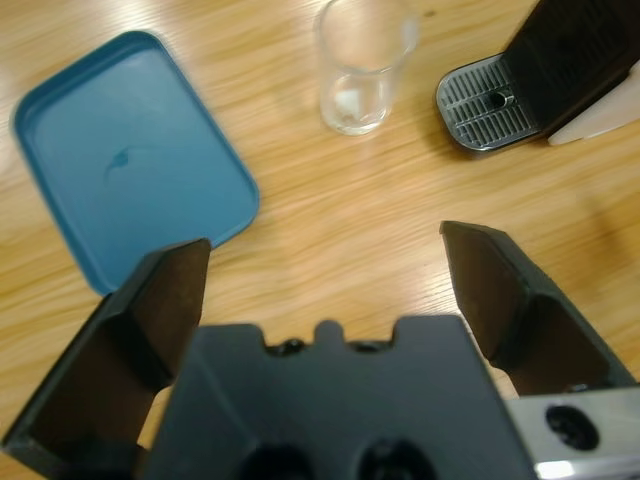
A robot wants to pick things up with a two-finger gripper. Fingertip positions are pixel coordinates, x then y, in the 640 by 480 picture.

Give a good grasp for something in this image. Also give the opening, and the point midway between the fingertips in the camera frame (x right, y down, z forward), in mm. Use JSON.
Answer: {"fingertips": [[176, 110], [217, 86]], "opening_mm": 46, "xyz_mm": [-126, -156, 288]}

